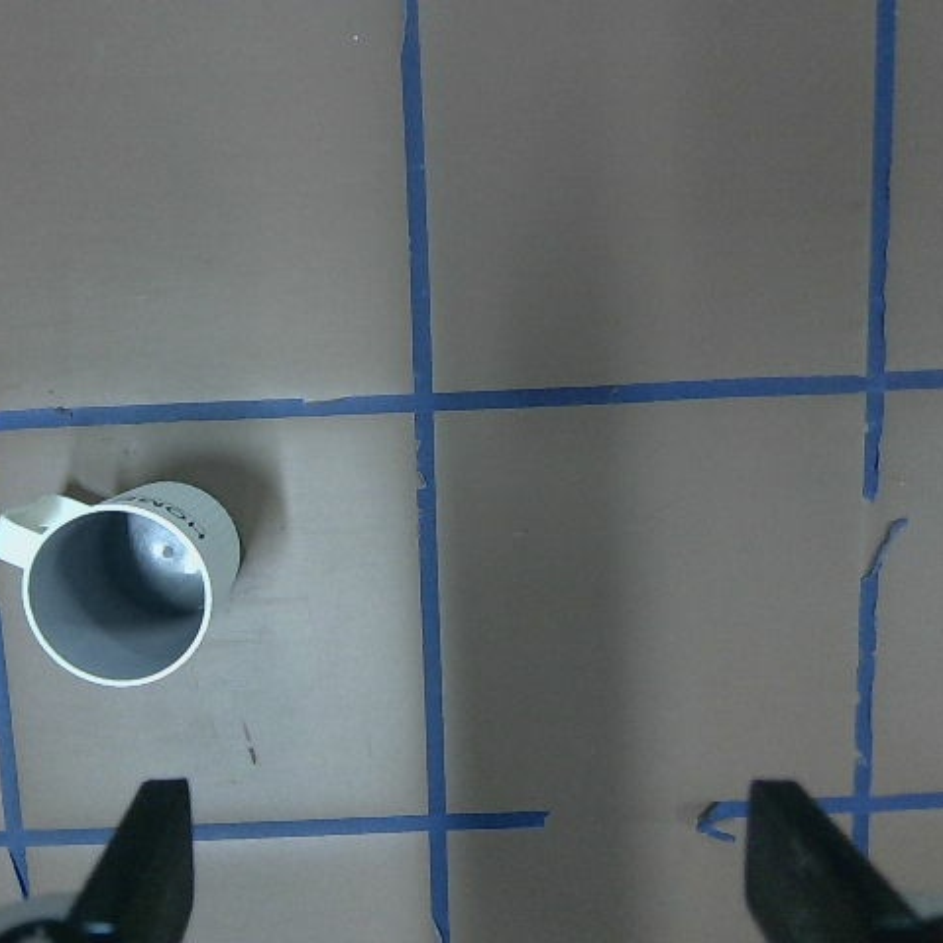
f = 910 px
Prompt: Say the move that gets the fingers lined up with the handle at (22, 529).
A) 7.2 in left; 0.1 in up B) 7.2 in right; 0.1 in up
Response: A) 7.2 in left; 0.1 in up

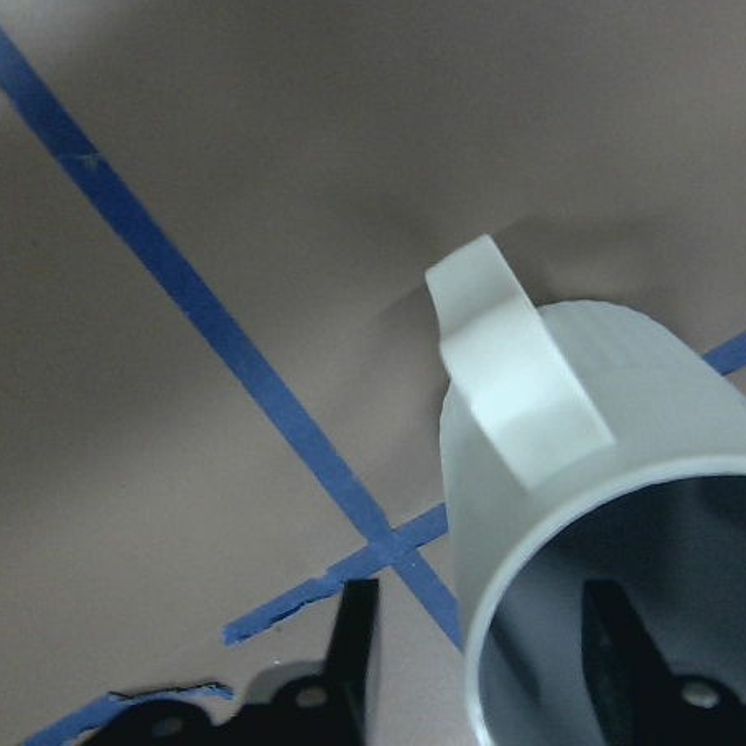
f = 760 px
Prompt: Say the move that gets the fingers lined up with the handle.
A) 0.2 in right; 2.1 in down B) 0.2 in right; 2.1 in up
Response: B) 0.2 in right; 2.1 in up

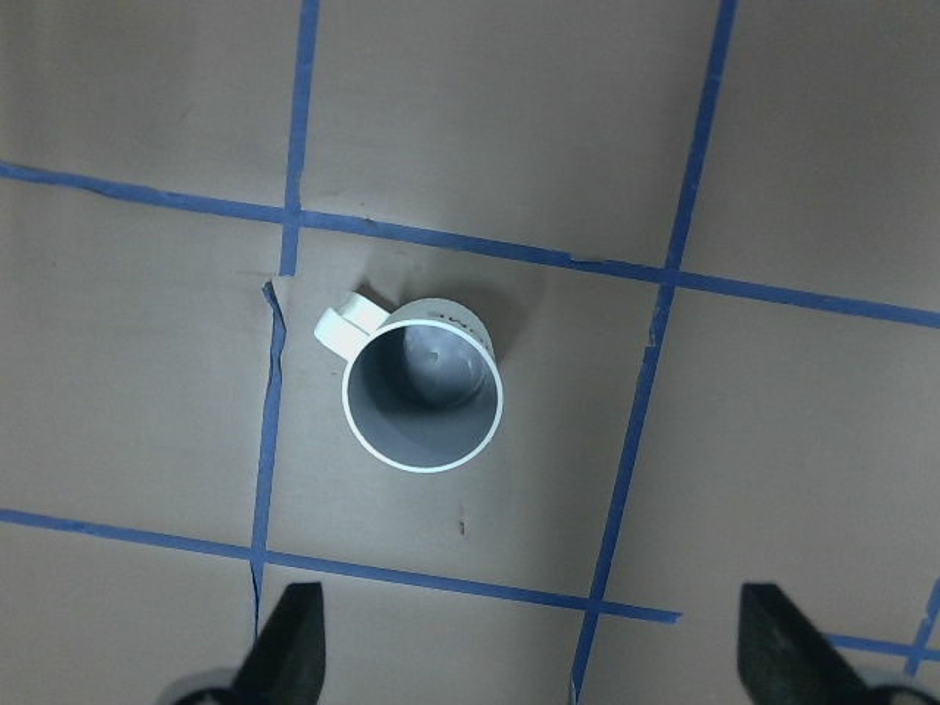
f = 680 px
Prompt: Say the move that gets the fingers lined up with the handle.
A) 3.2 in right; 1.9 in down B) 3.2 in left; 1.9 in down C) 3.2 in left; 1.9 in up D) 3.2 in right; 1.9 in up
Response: C) 3.2 in left; 1.9 in up

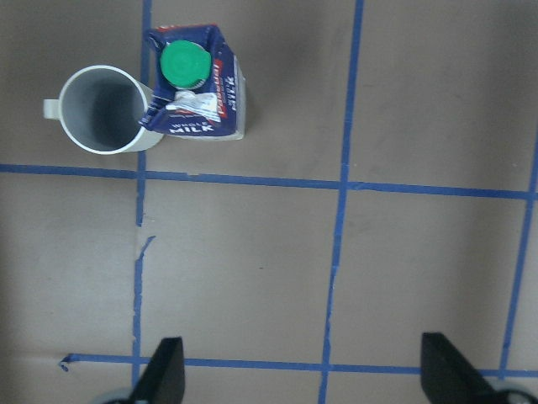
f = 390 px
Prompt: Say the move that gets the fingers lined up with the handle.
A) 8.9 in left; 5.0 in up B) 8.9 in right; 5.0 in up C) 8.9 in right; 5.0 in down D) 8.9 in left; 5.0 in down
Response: A) 8.9 in left; 5.0 in up

